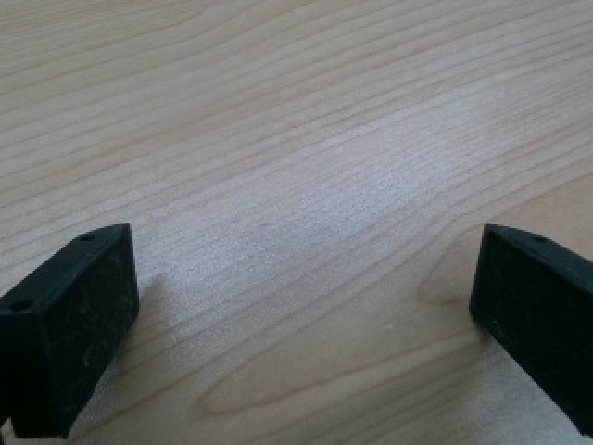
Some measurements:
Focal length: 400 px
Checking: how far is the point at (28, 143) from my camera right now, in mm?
Approximately 120 mm.

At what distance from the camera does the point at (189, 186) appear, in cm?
It's 11.7 cm away.

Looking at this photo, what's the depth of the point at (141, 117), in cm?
Estimated at 12.8 cm.

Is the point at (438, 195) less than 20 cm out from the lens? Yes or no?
Yes.

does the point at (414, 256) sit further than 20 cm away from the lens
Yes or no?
No.

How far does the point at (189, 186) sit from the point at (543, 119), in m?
About 0.116 m apart.

